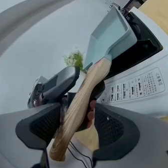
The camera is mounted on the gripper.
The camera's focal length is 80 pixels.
Prompt: Depth order question: does the surface at (22, 36) come after the surface at (62, 21) going away from the camera? Answer in JSON.
Response: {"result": false}

Prompt: Find the distance between the surface at (103, 96) and the camera. (Unit: inches) No need to be exact. Answer in JSON.
Response: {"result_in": 7}

Prompt: Nearer to camera: the surface at (16, 102), or the surface at (118, 42)? Answer in JSON.
Response: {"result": "surface at (118, 42)"}

Prompt: How far back from the lens is the surface at (52, 72)? (Unit: inches) No need to be exact. Answer in JSON.
Response: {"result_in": 17}

Prompt: What is the depth value of the surface at (133, 86)? (Unit: inches) No need to be exact. Answer in JSON.
Response: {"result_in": 5}

